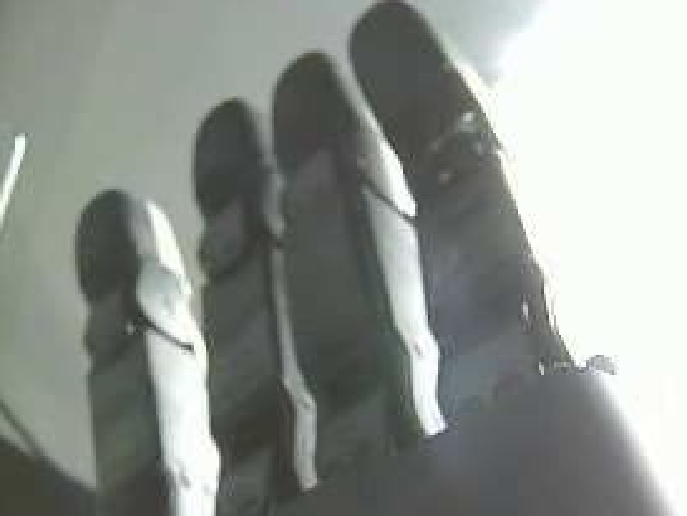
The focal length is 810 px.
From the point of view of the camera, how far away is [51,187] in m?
0.475

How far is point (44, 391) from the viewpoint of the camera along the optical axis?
0.533 meters

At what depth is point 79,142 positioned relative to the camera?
46.0 cm

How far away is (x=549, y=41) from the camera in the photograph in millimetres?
384

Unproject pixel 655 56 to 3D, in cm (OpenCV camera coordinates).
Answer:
(13.0, -8.3, 37.6)

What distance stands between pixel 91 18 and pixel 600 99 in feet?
0.830

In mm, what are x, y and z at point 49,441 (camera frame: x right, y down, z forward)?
(-208, 129, 548)

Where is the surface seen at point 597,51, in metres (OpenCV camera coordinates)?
(0.108, -0.087, 0.382)

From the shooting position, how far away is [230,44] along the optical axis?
420 millimetres

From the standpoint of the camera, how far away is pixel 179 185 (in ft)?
1.490

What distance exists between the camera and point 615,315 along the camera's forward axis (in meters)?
0.418

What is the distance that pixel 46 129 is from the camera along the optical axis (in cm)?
46.1

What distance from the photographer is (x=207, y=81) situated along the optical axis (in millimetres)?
430
